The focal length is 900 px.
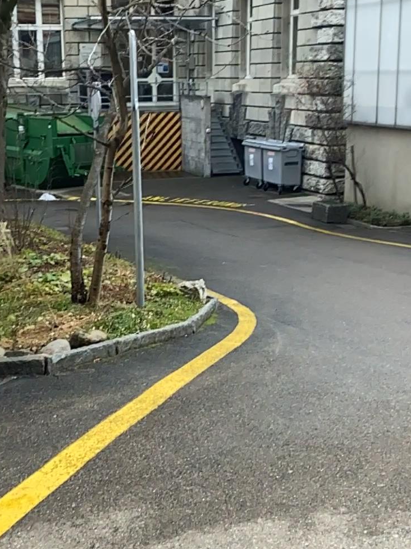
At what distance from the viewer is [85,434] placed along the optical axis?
4.18m

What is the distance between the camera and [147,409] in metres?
4.58

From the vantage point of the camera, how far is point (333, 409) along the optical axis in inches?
185

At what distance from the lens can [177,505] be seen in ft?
11.3

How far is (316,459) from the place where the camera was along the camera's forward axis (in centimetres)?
397

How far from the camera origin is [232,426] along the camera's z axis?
4.40 m
